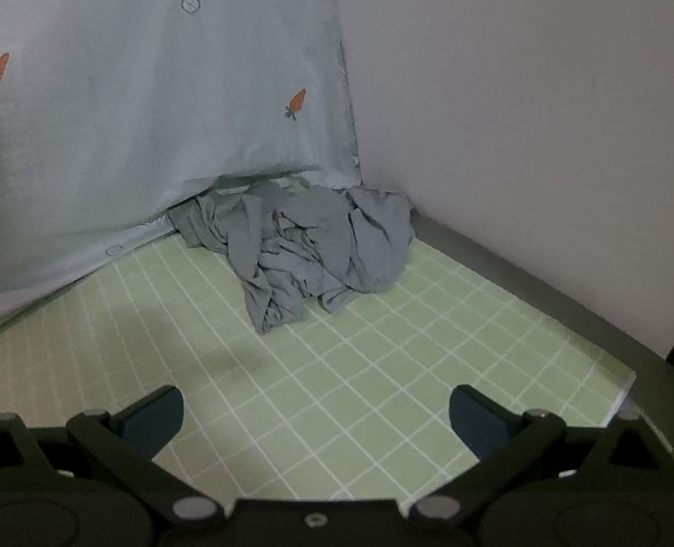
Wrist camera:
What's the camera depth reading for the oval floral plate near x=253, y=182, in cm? I can't find the oval floral plate in this picture.
